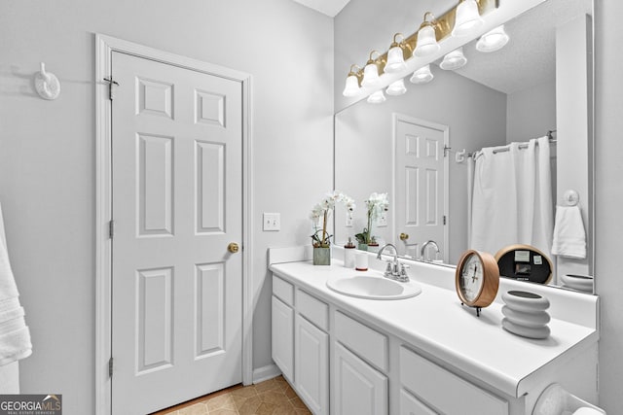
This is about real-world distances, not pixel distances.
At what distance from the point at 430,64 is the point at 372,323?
4.51 feet

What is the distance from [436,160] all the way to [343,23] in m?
1.40

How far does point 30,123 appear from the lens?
132cm

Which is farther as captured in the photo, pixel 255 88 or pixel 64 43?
pixel 255 88

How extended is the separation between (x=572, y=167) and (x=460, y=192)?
44cm

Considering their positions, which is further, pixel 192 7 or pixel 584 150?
pixel 192 7

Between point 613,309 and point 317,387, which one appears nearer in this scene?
point 613,309

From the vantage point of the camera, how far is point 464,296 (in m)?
1.09

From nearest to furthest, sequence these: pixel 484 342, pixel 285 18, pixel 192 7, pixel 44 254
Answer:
pixel 484 342 → pixel 44 254 → pixel 192 7 → pixel 285 18

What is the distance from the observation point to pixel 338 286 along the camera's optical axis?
1.51 metres

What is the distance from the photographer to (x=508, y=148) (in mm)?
1194

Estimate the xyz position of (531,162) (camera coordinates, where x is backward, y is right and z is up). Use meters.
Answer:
(-1.12, 0.89, 0.18)

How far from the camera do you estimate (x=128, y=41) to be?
1.53 m

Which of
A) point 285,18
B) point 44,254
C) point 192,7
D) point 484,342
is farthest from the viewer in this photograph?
point 285,18

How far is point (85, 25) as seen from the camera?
4.69 feet

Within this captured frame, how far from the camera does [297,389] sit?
1.59 m

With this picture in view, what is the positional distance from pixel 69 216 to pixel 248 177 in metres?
0.95

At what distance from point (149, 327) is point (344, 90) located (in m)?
1.99

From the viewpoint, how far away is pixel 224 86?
180cm

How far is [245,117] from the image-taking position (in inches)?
73.5

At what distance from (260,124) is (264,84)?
293 millimetres

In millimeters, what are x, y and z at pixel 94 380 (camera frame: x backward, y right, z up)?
(-1438, -1116, -893)

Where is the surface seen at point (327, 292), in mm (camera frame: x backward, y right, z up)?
(-1328, 76, -403)
